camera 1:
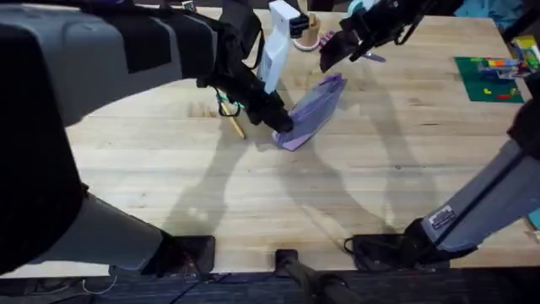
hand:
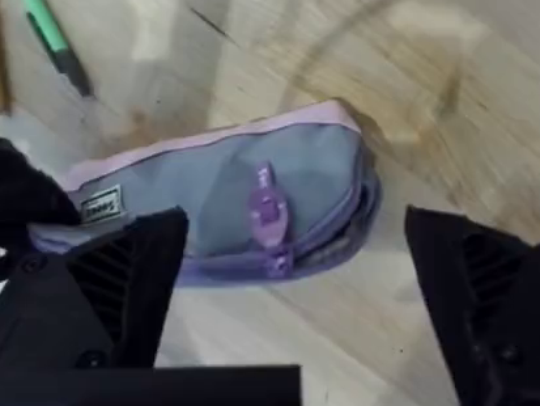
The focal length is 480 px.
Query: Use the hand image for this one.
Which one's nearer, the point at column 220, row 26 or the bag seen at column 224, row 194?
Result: the bag seen at column 224, row 194
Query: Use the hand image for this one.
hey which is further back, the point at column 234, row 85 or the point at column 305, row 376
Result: the point at column 305, row 376
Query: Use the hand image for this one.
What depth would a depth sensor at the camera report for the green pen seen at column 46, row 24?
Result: approx. 32.3 cm
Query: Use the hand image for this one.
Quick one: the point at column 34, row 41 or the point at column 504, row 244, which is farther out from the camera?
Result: the point at column 34, row 41
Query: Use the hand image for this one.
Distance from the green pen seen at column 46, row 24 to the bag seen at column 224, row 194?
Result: approx. 18.3 cm
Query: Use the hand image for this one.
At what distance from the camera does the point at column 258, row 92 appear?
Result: approx. 30.6 cm
